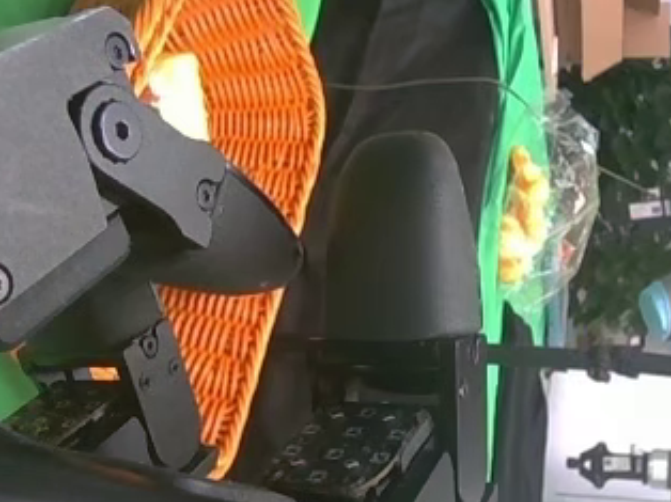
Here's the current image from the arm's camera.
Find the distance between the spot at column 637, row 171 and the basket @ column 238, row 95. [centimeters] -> 459.5 centimeters
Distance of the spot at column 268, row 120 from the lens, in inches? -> 22.6 inches
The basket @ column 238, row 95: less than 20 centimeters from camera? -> no
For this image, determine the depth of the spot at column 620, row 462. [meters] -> 1.457 meters
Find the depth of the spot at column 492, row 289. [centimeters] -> 115.5 centimeters
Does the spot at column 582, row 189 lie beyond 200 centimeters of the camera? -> no
